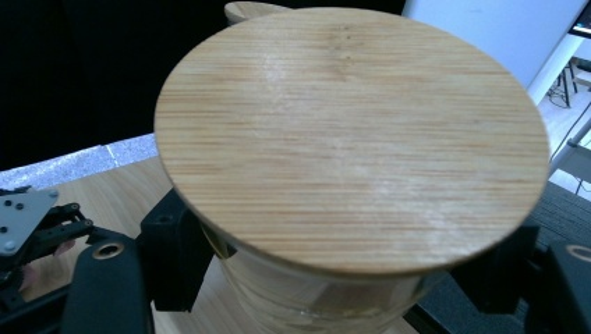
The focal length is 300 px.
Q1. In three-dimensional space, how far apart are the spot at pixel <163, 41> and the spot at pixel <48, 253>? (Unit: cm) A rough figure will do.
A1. 106 cm

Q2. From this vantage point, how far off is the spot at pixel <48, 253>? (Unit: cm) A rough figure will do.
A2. 28 cm

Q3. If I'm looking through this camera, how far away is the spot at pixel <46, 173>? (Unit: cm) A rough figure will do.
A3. 134 cm

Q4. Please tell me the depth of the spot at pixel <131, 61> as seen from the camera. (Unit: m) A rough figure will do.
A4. 1.11 m

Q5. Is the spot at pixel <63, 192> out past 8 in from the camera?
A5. Yes

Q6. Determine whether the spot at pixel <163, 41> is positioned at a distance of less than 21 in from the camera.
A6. No

